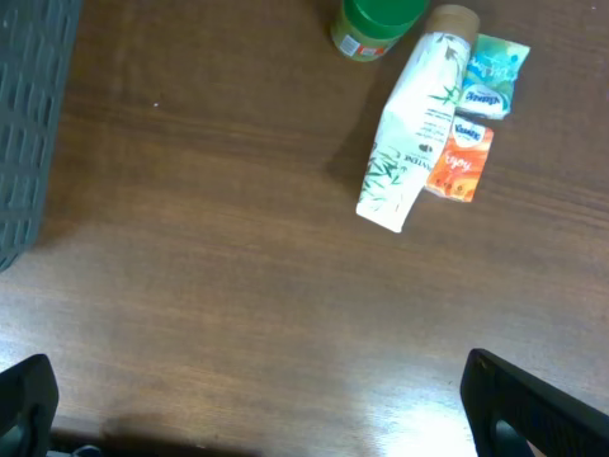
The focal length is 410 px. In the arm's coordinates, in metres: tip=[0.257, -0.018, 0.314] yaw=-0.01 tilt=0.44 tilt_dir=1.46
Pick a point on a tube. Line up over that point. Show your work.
Tube: at (420, 105)
Where the gripper would land: (246, 256)
Offset right in the picture: about 0.159 m
Offset up in the picture: about 0.145 m
Picture right, in the arm's axes = (cos(yaw), sin(yaw)) = (cos(-0.01), sin(-0.01)) = (1.000, -0.010)
Picture up, in the arm's axes = (-sin(yaw), cos(yaw)) = (0.010, 1.000)
Move = offset right * picture right + offset up * picture up = 0.159 * (1.000, -0.010) + 0.145 * (0.010, 1.000) = (0.160, 0.143) m
New position = tip + move = (0.257, -0.018) + (0.160, 0.143) = (0.417, 0.125) m
Distance to move = sqrt(0.160^2 + 0.143^2) = 0.215 m
Lined up before moving (within 0.02 m)? 0.215 >= 0.02, so no
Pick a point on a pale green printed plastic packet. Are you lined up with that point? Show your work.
Pale green printed plastic packet: at (499, 55)
Where the gripper would land: (246, 256)
Offset right in the picture: about 0.238 m
Offset up in the picture: about 0.197 m
Picture right, in the arm's axes = (cos(yaw), sin(yaw)) = (cos(-0.01), sin(-0.01)) = (1.000, -0.010)
Picture up, in the arm's axes = (-sin(yaw), cos(yaw)) = (0.010, 1.000)
Move = offset right * picture right + offset up * picture up = 0.238 * (1.000, -0.010) + 0.197 * (0.010, 1.000) = (0.240, 0.195) m
New position = tip + move = (0.257, -0.018) + (0.240, 0.195) = (0.497, 0.177) m
Distance to move = sqrt(0.240^2 + 0.195^2) = 0.309 m
Lined up (within 0.02 m)? 0.309 >= 0.02, so no
